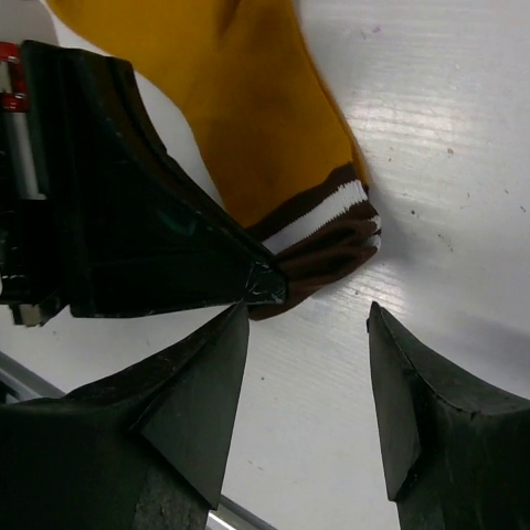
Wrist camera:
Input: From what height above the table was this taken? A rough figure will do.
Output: The camera is at 20 cm.
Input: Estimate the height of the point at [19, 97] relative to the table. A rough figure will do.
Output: Its height is 12 cm.
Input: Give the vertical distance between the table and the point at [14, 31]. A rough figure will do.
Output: Its height is 11 cm.
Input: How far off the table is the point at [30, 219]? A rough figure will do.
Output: It's 11 cm up.
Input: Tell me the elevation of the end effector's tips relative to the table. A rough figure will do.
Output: The drop is 7 cm.
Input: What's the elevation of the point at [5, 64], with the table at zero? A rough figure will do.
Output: Its height is 12 cm.
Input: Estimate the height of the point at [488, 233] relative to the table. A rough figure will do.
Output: It's 0 cm up.
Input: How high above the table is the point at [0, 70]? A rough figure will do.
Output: Its height is 12 cm.
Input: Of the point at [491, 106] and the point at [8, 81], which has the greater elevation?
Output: It's the point at [8, 81].
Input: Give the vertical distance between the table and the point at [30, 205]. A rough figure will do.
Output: It's 11 cm up.
